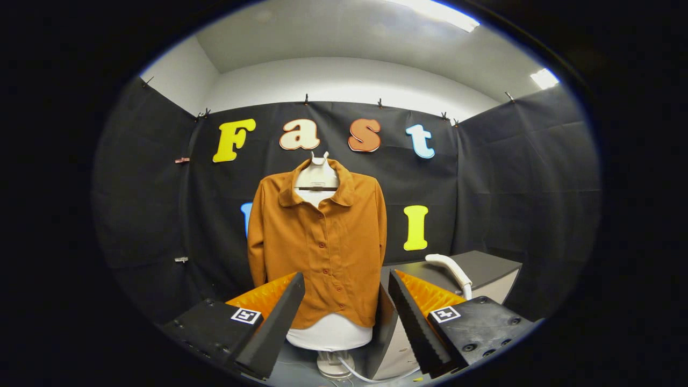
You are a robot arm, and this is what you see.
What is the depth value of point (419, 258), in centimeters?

roughly 105.0 cm

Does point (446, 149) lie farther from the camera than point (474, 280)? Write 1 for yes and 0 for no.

1

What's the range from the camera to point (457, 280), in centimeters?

roughly 40.8 cm

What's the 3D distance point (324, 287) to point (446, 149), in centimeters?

roughly 128.2 cm

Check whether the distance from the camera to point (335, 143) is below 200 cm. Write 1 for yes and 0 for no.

1

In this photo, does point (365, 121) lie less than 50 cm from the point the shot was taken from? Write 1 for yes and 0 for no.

0

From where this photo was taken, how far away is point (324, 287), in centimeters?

roughly 48.2 cm

